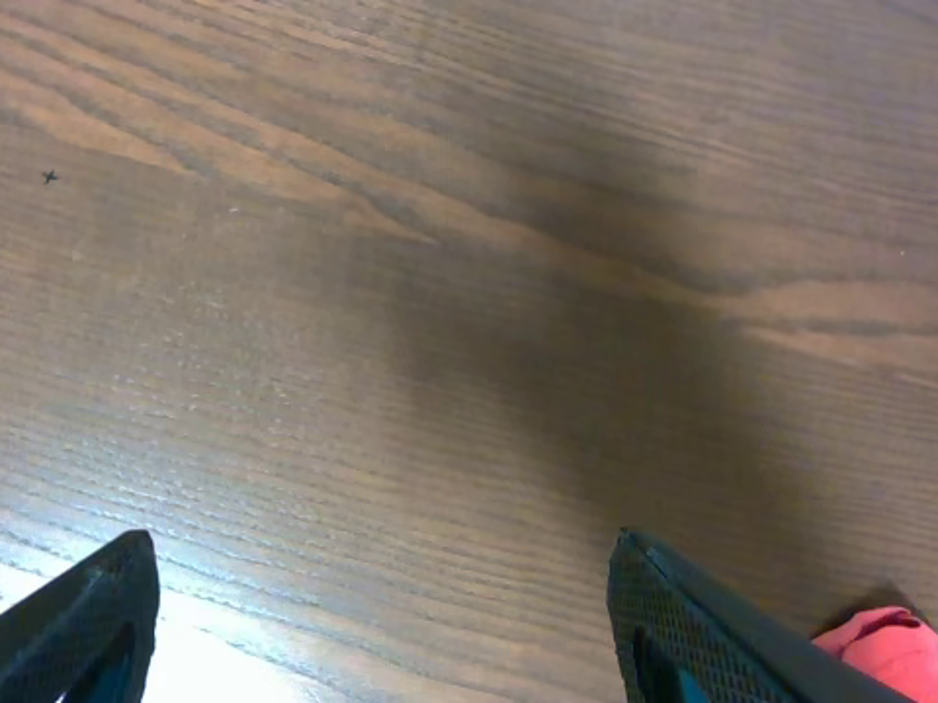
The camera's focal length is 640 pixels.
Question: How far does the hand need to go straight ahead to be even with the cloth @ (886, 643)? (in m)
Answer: About 0.108 m

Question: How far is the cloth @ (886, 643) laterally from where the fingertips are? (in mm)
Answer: 200 mm to the right

